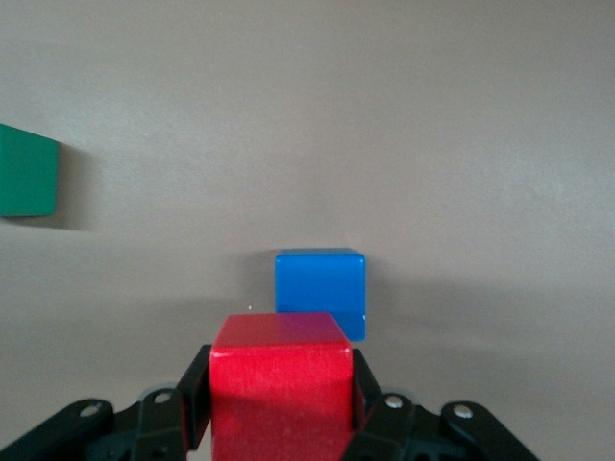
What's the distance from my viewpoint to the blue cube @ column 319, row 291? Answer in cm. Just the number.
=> 20.9
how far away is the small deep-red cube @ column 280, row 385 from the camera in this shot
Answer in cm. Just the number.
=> 13.8
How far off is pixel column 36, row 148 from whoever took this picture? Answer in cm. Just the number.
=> 22.2
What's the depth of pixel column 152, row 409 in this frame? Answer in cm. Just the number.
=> 10.8
